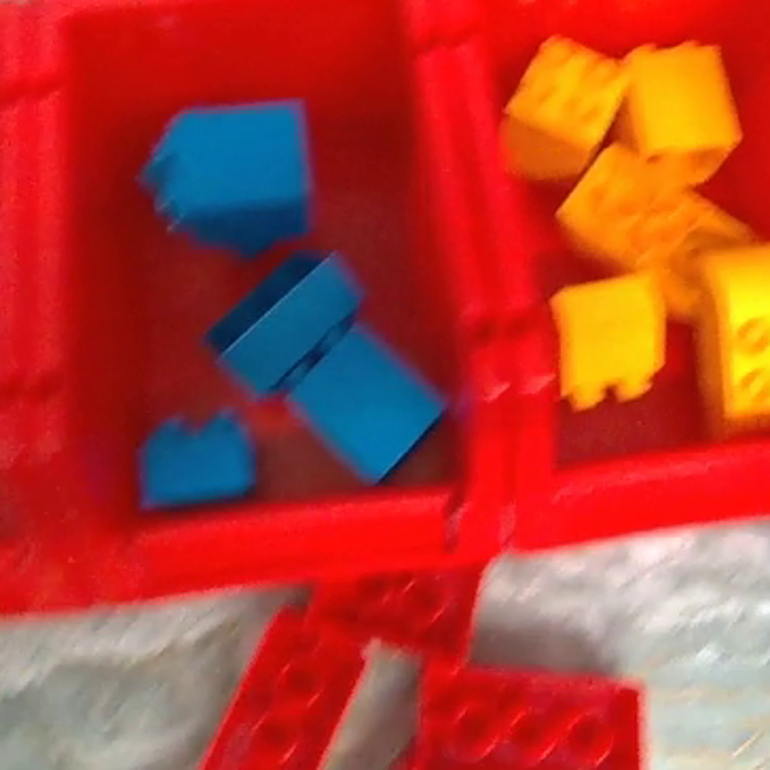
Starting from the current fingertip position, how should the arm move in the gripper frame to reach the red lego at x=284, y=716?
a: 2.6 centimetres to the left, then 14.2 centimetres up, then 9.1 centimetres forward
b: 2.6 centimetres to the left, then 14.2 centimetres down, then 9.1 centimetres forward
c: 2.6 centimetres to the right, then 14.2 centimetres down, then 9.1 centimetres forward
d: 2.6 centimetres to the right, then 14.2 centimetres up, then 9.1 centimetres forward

b

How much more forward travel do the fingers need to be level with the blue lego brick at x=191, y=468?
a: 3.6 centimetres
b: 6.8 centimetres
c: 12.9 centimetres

c

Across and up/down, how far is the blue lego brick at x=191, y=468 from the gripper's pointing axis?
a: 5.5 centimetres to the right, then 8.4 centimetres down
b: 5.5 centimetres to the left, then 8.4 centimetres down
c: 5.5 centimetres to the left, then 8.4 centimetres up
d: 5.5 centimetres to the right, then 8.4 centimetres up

b

